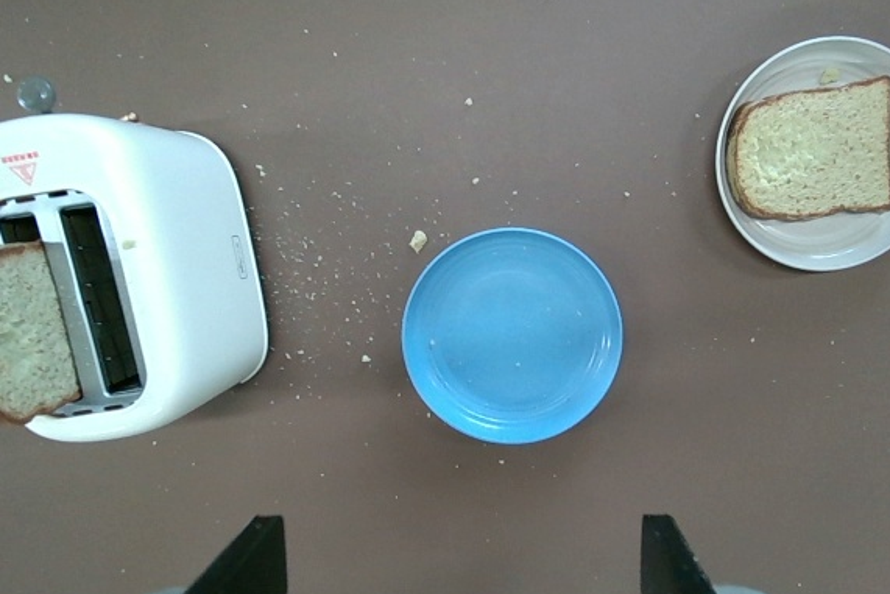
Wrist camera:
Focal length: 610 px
Which way should the toaster be pushed to move it toward the middle of the photo, left or right?
right
Seen from the camera, to align the gripper with the toaster, should I move the gripper right or left?
left
